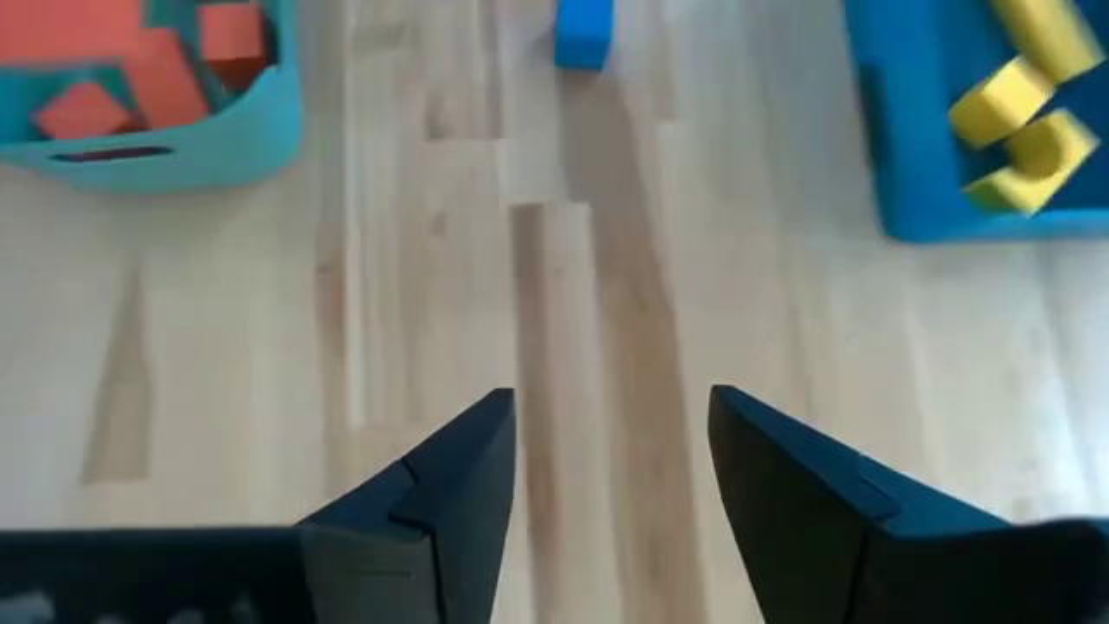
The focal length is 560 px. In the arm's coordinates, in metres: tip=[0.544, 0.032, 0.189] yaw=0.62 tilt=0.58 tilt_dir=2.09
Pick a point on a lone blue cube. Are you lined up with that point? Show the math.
Lone blue cube: pixel (583, 32)
Where the gripper would land: (561, 427)
Gap right in the picture ≈ 0.008 m
Gap up in the picture ≈ 0.206 m
Picture right, in the arm's axes = (cos(yaw), sin(yaw)) = (cos(0.62), sin(0.62)) = (0.814, 0.581)
Picture up, in the arm's axes = (-sin(yaw), cos(yaw)) = (-0.581, 0.814)
Move = gap right * picture right + gap up * picture up = 0.008 * (0.814, 0.581) + 0.206 * (-0.581, 0.814) = (-0.113, 0.172) m
New position = tip + move = (0.544, 0.032) + (-0.113, 0.172) = (0.431, 0.204) m
Distance to move = sqrt((-0.113)^2 + 0.172^2) = 0.206 m
Lined up (within 0.02 m)? 0.206 >= 0.02, so no
